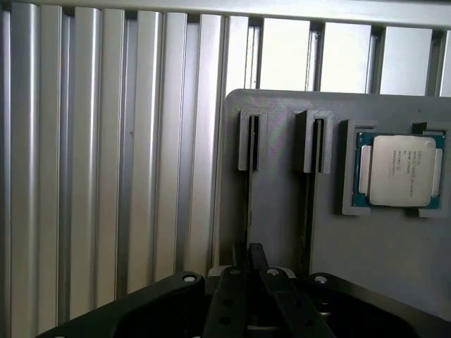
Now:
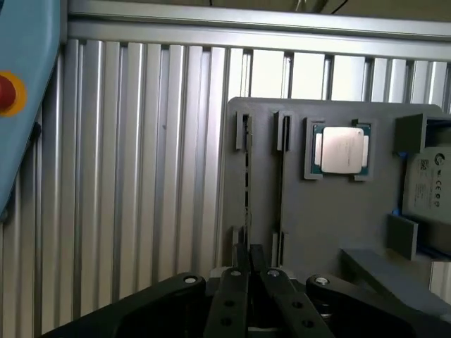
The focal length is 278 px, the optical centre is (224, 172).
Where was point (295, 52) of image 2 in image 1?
[327, 22]
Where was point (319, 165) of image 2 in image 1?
[366, 193]
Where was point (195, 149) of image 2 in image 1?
[177, 167]
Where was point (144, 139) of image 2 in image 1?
[101, 152]
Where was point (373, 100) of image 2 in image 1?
[443, 94]
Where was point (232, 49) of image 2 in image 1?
[233, 18]
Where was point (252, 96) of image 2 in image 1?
[263, 86]
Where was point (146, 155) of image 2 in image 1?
[103, 175]
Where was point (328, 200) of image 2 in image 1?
[376, 244]
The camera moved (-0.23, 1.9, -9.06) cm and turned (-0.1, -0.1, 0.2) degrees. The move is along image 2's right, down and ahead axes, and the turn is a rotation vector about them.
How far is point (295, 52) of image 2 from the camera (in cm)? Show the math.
Same point in image 1: (327, 22)
Lens distortion: small
Without the rotation = (327, 22) rotated by (0.1, 0.1, -0.2) degrees = (327, 21)
Parallax in x = 327 − 295 = 32 px
Pixels from centre = 327 − 224 = 103 px
Depth = (focal length × move right − pixels from centre × move ahead) ÷ parallax = (278 × (-0.23) − 103 × (-9.06)) ÷ 32 = (-63.94 − (-933.18)) ÷ 32 = 869.24 ÷ 32 = 27.2 cm
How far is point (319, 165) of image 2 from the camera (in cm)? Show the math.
Same point in image 1: (366, 193)
Lens distortion: small
Without the rotation = (366, 193) rotated by (0.1, 0.1, -0.2) degrees = (367, 192)
Parallax in x = 367 − 319 = 48 px
Pixels from centre = 367 − 224 = 143 px
Depth = (focal length × move right − pixels from centre × move ahead) ÷ parallax = (278 × (-0.23) − 143 × (-9.06)) ÷ 48 = (-63.94 − (-1295.58)) ÷ 48 = 1231.64 ÷ 48 = 25.7 cm
